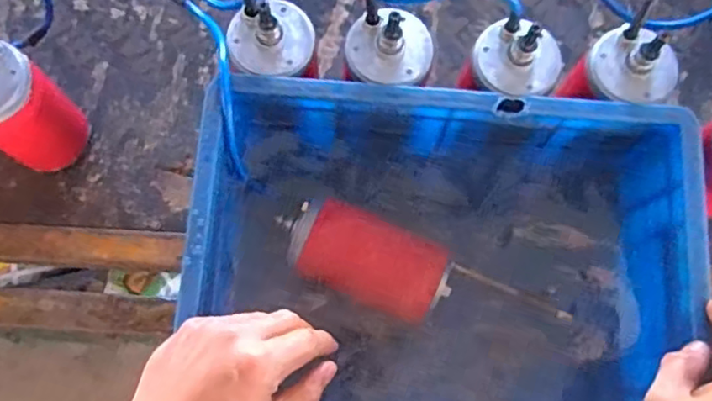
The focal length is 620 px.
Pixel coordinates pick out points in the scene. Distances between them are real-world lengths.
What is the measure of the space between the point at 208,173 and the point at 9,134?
7.64 inches

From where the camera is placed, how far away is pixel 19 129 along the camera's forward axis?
53.1cm

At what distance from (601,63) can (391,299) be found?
0.862 ft

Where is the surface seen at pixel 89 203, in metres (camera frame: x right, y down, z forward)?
(-0.266, 0.003, 0.616)

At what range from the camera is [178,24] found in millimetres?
667

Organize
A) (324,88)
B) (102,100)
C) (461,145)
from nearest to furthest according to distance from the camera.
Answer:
(324,88) → (461,145) → (102,100)

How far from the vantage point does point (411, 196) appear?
571 millimetres

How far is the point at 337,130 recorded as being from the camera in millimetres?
548

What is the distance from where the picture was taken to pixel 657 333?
1.679 ft

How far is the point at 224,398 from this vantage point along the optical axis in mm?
384

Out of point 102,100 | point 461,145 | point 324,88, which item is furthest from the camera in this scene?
point 102,100

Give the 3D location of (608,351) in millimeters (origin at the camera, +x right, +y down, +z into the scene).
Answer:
(232, 140, 566)

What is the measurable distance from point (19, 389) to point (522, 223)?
4.006ft

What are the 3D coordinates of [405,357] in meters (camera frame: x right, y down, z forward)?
(0.043, 0.136, 0.528)

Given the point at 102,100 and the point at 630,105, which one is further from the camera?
the point at 102,100

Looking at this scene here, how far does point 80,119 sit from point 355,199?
0.901 ft

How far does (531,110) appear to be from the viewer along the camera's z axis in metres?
0.504

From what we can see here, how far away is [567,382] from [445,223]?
7.34 inches

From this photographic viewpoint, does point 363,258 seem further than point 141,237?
No

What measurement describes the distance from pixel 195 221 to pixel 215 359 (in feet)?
0.390

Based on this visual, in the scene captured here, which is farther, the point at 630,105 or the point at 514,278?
the point at 514,278

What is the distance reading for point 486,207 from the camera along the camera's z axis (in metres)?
0.577

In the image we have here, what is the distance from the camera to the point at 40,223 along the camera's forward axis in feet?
1.969
